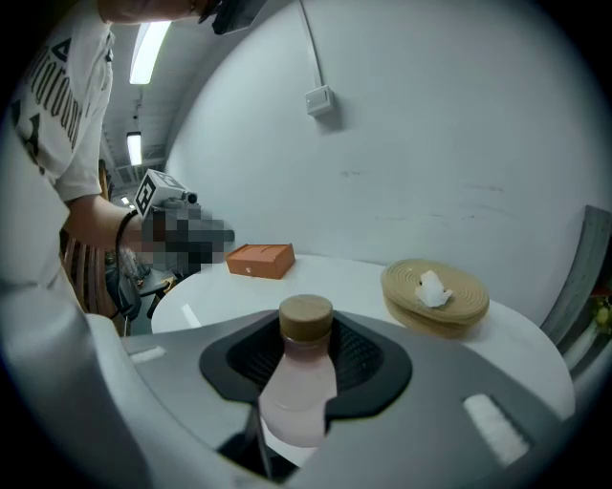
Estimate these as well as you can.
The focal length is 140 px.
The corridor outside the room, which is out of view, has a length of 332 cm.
1. Of the spot seen at [435, 297] and the orange box seen at [260, 261], which one is farther from the camera?
the orange box
2. I'd like the distance from the camera to the point at [314, 301]. Answer in cm.
10.0 cm
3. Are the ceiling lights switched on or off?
Switched on.
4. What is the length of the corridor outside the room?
332 cm.
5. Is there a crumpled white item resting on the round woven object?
Yes, a crumpled white item is resting on top of the round woven object.
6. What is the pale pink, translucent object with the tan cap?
It is a bottle.
7. What is the distance between the camera and the point at [235, 204]? Answer in cm.
87.7 cm
8. what is distance of the point at [355, 164] to the camera
Answer in cm.
42.9 cm
